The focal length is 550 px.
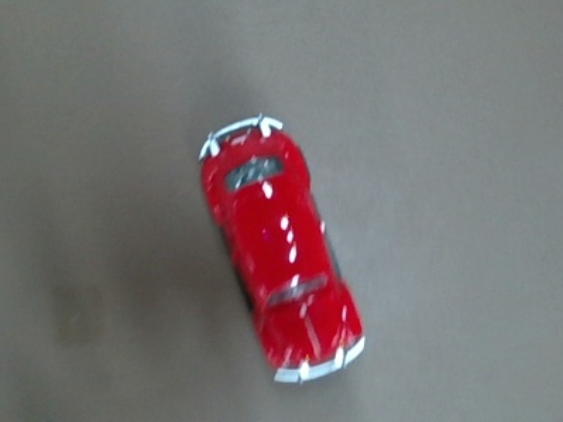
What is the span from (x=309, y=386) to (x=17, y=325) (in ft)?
0.46

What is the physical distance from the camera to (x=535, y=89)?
0.26m

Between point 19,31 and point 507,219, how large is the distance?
0.795 feet

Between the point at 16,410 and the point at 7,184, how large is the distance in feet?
0.35

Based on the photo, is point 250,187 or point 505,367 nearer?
point 250,187

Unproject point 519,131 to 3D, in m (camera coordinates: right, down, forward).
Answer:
(0.111, -0.036, 0.262)

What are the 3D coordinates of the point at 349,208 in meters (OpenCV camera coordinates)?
(0.031, -0.001, 0.256)

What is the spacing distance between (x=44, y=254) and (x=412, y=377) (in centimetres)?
18.2

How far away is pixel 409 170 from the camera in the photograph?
25.8 centimetres

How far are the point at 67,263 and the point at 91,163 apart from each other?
48 millimetres

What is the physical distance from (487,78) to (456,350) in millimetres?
128

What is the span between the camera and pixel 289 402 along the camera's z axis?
25.4 cm

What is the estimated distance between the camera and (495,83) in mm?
261

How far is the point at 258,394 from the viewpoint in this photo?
0.25 meters

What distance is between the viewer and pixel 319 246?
0.754ft

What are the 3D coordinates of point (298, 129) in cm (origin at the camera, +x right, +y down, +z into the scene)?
(0.7, -3.7, 25.5)

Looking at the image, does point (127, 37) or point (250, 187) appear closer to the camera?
point (250, 187)

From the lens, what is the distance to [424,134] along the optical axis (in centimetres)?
25.9

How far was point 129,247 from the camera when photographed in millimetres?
250

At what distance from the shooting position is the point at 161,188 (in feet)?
0.82

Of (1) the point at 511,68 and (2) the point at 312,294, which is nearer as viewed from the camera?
(2) the point at 312,294
